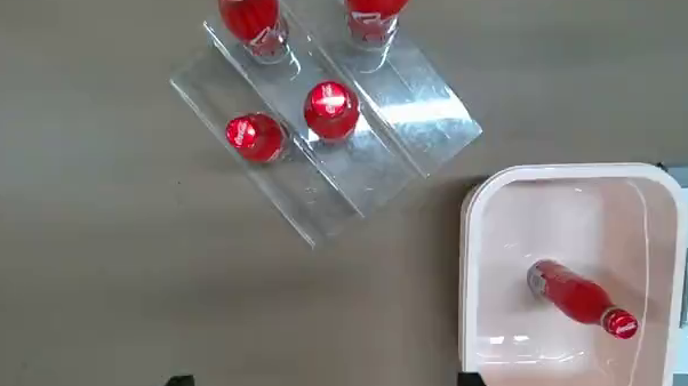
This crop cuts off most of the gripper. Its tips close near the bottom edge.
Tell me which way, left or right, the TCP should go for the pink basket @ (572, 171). right
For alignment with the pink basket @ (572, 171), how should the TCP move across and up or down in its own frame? right by 0.236 m, up by 0.071 m
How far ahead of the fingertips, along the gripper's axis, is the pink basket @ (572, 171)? 0.320 m
